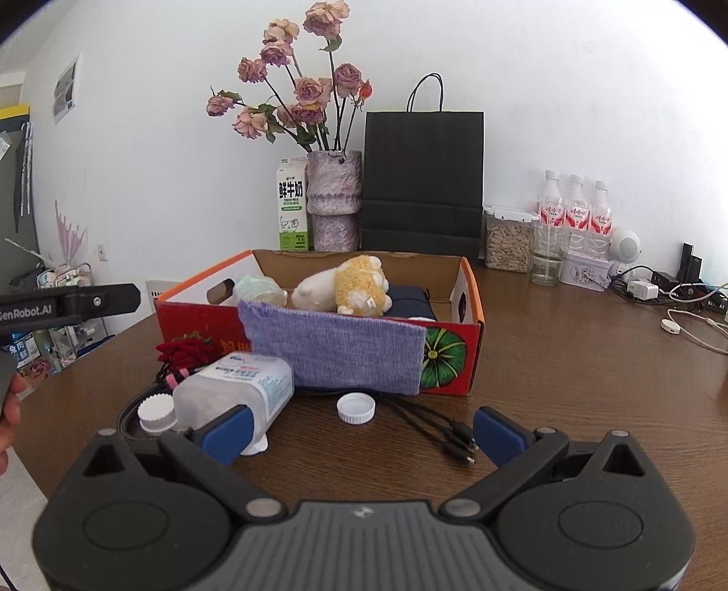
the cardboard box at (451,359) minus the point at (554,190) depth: -334 mm
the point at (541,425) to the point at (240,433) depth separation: 134 mm
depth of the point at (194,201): 966 mm
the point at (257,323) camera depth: 254 mm
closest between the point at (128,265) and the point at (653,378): The point at (653,378)
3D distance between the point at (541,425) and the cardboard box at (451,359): 97 mm
